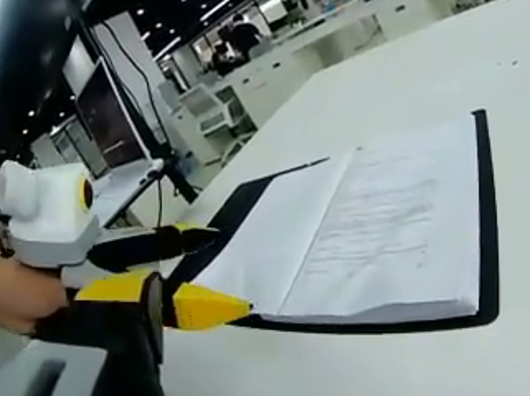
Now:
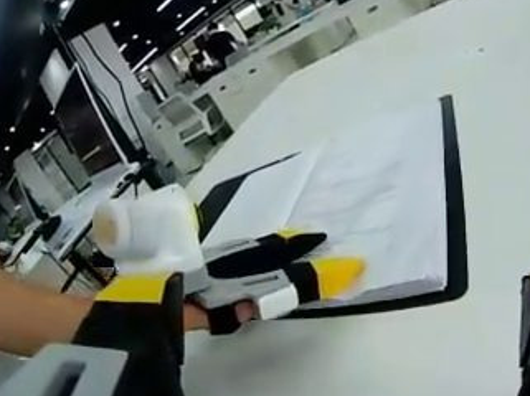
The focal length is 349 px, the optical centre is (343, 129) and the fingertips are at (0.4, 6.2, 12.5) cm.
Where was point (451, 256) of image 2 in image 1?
[483, 279]
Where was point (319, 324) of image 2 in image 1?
[348, 341]
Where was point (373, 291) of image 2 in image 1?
[403, 309]
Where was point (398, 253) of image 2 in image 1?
[429, 271]
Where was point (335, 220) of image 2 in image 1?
[365, 231]
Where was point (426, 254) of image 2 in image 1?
[458, 276]
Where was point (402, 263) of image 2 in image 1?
[433, 282]
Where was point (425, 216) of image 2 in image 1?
[457, 236]
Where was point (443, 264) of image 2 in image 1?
[475, 288]
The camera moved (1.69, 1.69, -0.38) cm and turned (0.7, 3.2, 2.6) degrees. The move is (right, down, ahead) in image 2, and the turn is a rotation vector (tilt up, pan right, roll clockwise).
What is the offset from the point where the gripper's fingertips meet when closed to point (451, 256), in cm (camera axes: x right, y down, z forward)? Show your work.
Same point in image 1: (483, 279)
Lens distortion: too large to triangulate
Estimated depth ~ 24.5 cm
Right of the camera ~ 8.2 cm
Down from the camera ~ 9.7 cm
From the fingertips = (right, down, depth) - fingertips = (8.2, 9.7, 24.5) - (0.4, 6.2, 12.5) = (7.8, 3.5, 12.0) cm
Would closing now pinch that exact spot? no
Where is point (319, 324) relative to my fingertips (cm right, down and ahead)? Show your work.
Same point in image 1: (348, 341)
Lens distortion: too large to triangulate
Estimated depth ~ 25.0 cm
Right of the camera ~ -2.0 cm
Down from the camera ~ 15.7 cm
From the fingertips = (right, down, depth) - fingertips = (-2.0, 15.7, 25.0) - (0.4, 6.2, 12.5) = (-2.4, 9.5, 12.5) cm
Would closing now pinch that exact spot? no
